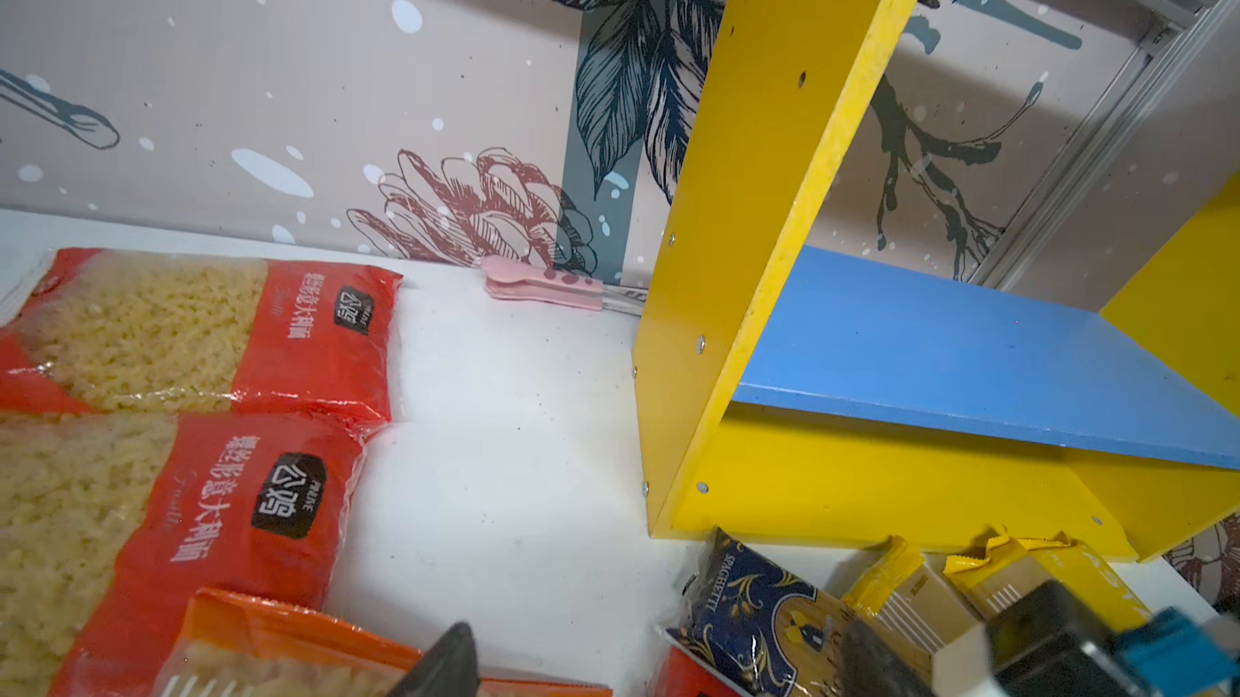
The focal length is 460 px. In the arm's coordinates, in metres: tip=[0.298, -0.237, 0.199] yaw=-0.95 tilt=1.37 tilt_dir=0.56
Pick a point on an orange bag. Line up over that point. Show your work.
Orange bag: at (298, 620)
Spot straight below the gripper: below the image
Gap right in the image ≈ -0.116 m
Gap up in the image ≈ 0.052 m
Image right, in the arm's axes = (cos(yaw), sin(yaw)) = (cos(-0.95), sin(-0.95)) = (0.582, -0.813)
Image up, in the arm's axes = (-sin(yaw), cos(yaw)) = (0.813, 0.582)
Move = gap right × image right + gap up × image up = -0.116 × (0.582, -0.813) + 0.052 × (0.813, 0.582) = (-0.025, 0.125) m
New position = tip + move = (0.298, -0.237) + (-0.025, 0.125) = (0.273, -0.112) m
Distance to move = √((-0.025)² + 0.125²) = 0.127 m
Lined up before the move (within 0.02 m)? 0.127 ≥ 0.02, so no
